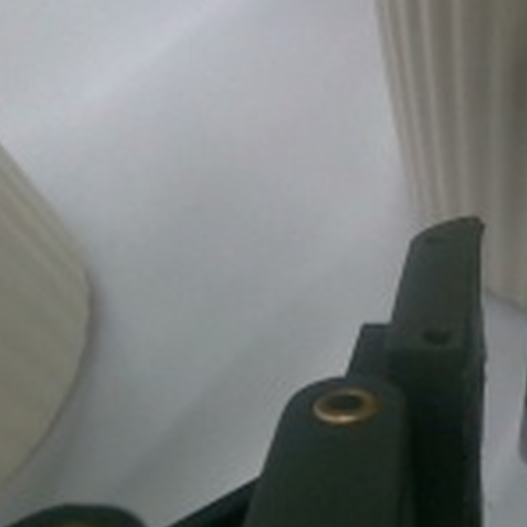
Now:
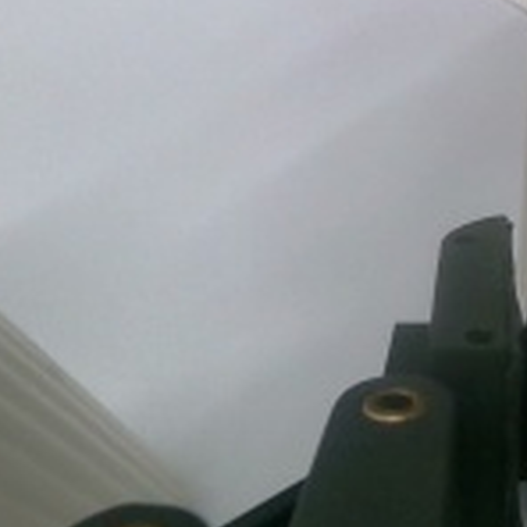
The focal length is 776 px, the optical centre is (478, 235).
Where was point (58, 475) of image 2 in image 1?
out of view
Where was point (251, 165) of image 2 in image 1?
out of view
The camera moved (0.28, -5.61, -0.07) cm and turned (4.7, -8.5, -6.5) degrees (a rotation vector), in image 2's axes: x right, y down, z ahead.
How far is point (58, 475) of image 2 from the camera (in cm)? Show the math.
Same point in image 1: out of view, so can't triangulate
Depth by eye ≈ 11.3 cm
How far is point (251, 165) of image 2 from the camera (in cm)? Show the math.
Same point in image 1: out of view, so can't triangulate
Depth by eye ≈ 23.9 cm
